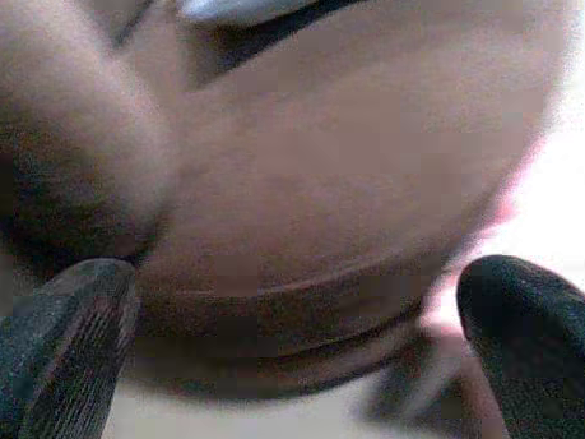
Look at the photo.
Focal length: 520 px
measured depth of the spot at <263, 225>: 0.47 metres
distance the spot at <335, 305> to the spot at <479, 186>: 0.17 metres
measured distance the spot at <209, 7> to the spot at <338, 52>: 0.14 metres
